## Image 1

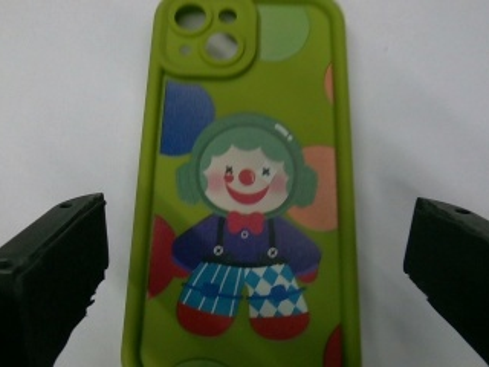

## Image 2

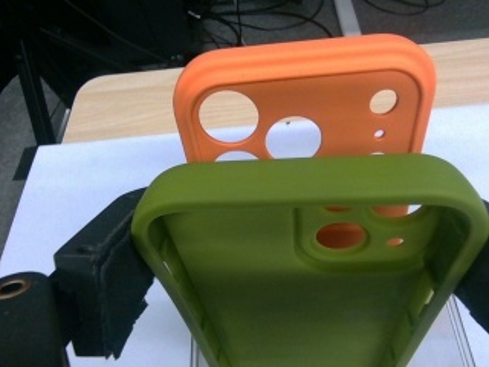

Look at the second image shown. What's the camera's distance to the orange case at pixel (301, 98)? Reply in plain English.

Estimated at 89 millimetres.

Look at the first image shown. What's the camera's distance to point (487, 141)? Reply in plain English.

It's about 132 millimetres away.

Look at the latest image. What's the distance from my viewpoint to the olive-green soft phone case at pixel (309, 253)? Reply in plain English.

Estimated at 85 millimetres.

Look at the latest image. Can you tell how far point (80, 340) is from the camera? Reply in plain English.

Close to 72 millimetres.

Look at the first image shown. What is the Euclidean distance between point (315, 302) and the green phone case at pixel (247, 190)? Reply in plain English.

Best guess: 42 millimetres.

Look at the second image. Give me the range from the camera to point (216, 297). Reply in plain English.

97 millimetres or so.

